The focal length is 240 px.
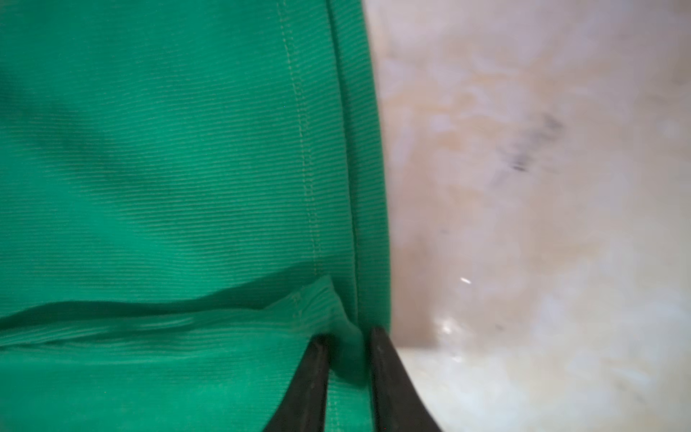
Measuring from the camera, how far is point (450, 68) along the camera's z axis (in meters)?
0.08

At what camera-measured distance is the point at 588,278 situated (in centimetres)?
9.0

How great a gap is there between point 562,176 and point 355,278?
0.08 meters

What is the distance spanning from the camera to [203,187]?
0.292 feet

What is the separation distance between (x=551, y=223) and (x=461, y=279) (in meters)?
0.04

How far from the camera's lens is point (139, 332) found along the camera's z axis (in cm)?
9.7

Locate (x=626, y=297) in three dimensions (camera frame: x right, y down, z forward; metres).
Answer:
(0.103, 0.030, 0.090)

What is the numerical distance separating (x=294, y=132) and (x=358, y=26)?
0.130 ft

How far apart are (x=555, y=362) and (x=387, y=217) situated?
0.284 feet

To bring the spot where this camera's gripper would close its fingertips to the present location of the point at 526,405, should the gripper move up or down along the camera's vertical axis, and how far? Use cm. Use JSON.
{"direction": "down", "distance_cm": 2.5}

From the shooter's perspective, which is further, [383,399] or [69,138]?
[69,138]

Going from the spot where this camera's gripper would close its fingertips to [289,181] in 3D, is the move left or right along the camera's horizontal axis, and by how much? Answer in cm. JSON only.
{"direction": "left", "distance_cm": 2.1}

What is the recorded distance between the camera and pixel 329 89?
0.08 metres

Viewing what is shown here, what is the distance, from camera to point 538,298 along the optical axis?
93 millimetres

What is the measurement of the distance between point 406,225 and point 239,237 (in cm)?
6.3

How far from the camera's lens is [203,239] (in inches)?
3.60

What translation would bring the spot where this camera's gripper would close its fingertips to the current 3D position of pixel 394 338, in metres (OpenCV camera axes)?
(0.019, -0.002, 0.005)

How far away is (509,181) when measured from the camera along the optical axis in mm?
87

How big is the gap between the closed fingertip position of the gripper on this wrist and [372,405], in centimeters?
2.5

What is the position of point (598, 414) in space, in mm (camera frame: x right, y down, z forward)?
(100, 77, 98)

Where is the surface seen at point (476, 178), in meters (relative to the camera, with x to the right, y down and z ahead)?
(0.046, -0.011, 0.088)

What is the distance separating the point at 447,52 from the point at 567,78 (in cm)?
4.1

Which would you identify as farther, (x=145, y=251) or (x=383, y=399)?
(x=145, y=251)

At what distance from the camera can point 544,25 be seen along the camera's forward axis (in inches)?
3.12
